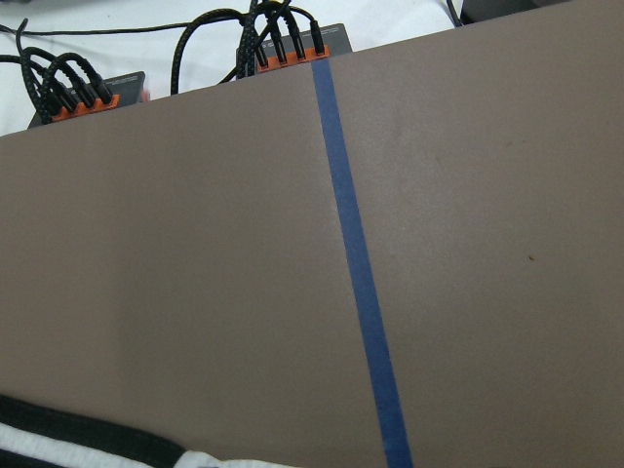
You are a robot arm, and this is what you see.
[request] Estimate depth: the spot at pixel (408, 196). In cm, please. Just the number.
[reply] 22.2
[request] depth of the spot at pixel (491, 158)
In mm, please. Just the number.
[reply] 223
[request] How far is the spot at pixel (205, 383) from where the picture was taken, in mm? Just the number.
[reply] 203
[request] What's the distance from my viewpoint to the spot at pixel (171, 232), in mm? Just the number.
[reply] 232
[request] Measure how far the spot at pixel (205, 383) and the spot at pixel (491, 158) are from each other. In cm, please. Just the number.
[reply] 17.4
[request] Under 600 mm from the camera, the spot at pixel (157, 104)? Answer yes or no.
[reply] yes
